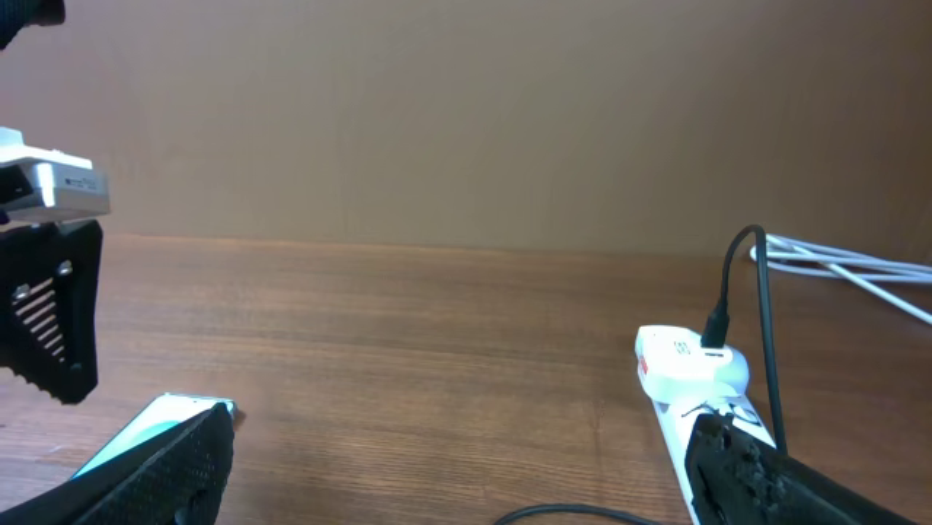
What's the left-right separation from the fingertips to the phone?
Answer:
Left 218 mm.
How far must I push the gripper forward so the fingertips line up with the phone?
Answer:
201 mm.
